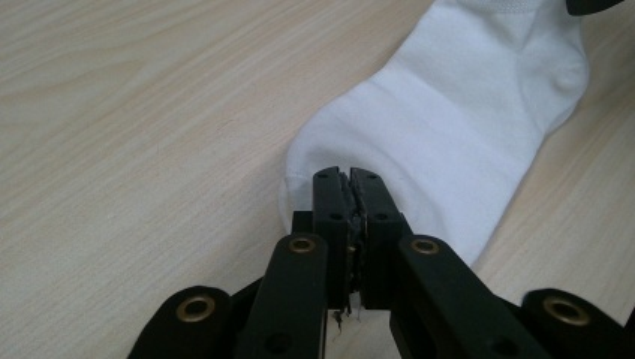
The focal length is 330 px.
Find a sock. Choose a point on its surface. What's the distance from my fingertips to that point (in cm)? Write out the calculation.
Where the fingertips would meet: at (345, 201), depth ≈ 11.4 cm
Sock: at (442, 124), depth ≈ 14.6 cm
Ahead = object depth − fingertip depth = 14.6 − 11.4 = 3.2 cm
Right of the fingertips ≈ 4.7 cm
Down from the fingertips ≈ -3.2 cm
Distance = √(ahead² + right² + down²) = √(3.2² + 4.7² + (-3.2)²) = 6.5 cm
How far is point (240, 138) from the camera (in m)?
0.154
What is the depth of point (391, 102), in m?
0.148
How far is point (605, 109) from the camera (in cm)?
18.1
